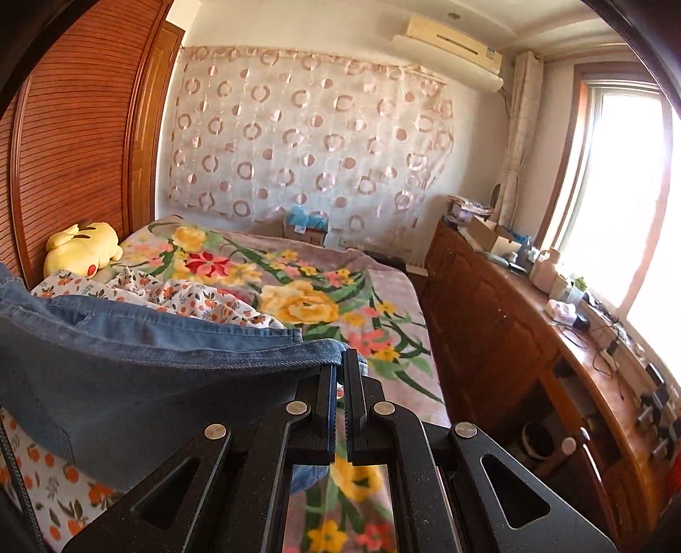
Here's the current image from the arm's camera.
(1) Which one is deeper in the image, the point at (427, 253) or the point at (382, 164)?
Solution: Out of the point at (382, 164) and the point at (427, 253), the one further from the camera is the point at (427, 253).
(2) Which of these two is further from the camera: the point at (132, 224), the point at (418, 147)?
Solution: Ranking the point at (132, 224) and the point at (418, 147) by depth, the farther comes out as the point at (418, 147).
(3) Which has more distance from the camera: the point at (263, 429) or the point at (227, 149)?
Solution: Of the pair the point at (227, 149) and the point at (263, 429), the one farther out is the point at (227, 149).
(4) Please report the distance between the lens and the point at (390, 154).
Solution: From where the picture was taken, the point at (390, 154) is about 1.77 m away.
